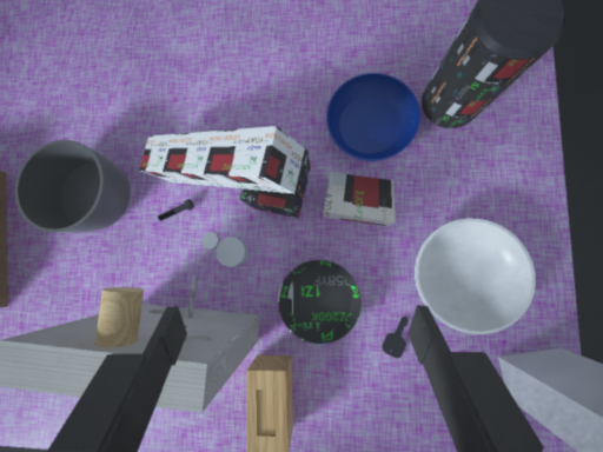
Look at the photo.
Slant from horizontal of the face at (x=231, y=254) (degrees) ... 0
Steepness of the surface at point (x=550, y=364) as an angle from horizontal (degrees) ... 90
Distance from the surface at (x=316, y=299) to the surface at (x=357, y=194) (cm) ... 12.5
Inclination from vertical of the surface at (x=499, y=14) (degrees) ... 90
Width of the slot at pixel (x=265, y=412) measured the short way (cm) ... 1.8
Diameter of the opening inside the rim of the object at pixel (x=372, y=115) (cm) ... 9.9
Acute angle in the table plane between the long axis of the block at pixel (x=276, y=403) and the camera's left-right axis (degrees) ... 88
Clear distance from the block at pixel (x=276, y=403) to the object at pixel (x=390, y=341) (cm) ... 10.0
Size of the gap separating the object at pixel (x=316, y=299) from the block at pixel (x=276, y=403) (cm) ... 2.8
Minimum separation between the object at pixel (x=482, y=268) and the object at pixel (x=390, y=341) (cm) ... 2.7
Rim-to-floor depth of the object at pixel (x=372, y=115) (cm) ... 2.0
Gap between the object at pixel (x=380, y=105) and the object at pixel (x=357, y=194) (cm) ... 2.0
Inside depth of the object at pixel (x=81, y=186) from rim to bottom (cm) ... 4.6
